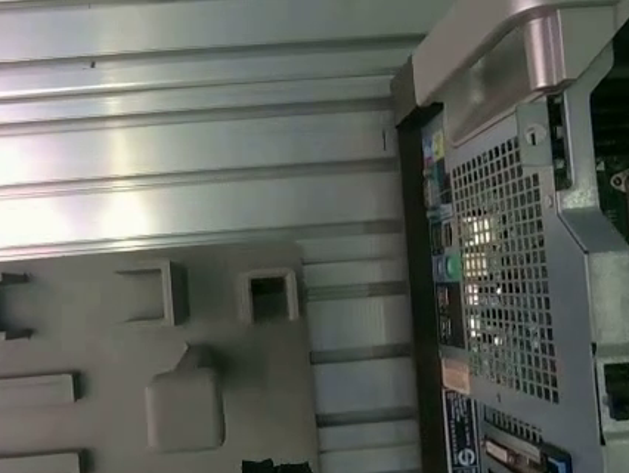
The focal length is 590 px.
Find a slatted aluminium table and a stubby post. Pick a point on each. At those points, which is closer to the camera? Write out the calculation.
Slatted aluminium table: pixel (139, 95), depth ≈ 37.1 cm
Stubby post: pixel (183, 402), depth ≈ 22.2 cm
Depths: 22.2 < 37.1
Closer: stubby post
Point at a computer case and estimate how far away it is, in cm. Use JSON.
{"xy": [508, 272], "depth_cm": 26.2}
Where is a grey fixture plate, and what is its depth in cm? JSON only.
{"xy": [65, 331], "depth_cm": 35.7}
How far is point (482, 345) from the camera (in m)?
0.294
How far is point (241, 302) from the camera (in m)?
0.330
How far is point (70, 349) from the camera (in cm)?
35.7
